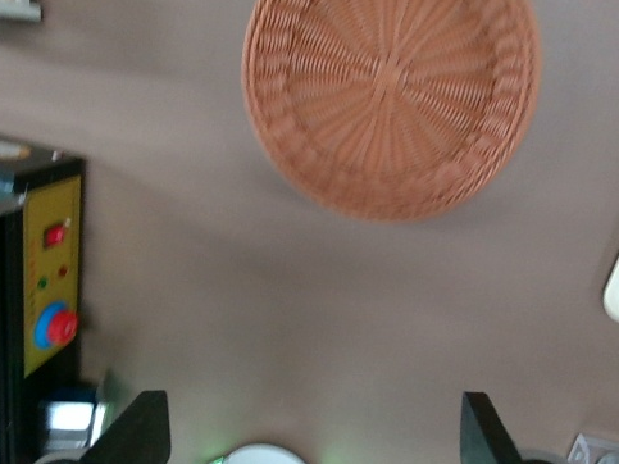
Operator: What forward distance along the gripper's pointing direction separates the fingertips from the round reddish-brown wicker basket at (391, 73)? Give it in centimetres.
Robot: The round reddish-brown wicker basket: 39.6cm.
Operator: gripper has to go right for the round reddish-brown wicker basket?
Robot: yes
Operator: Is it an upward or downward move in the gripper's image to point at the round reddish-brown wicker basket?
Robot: Up, toward the round reddish-brown wicker basket.
